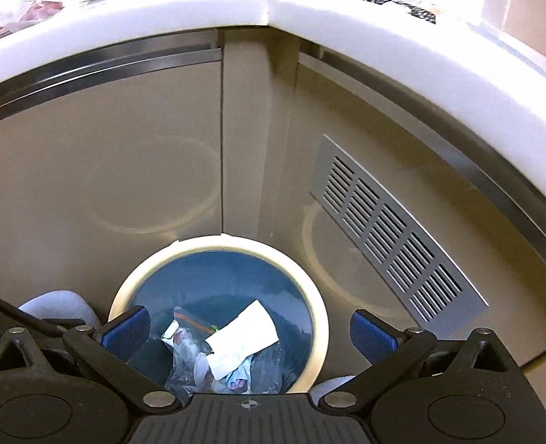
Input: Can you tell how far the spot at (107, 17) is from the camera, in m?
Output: 0.210 m
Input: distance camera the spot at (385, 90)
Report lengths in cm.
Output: 22.8 cm
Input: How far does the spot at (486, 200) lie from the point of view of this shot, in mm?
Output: 180 mm
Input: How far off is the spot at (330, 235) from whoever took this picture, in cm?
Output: 37.4 cm
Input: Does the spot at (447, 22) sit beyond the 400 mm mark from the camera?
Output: no
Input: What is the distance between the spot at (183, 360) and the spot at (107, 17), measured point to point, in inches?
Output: 20.5 in
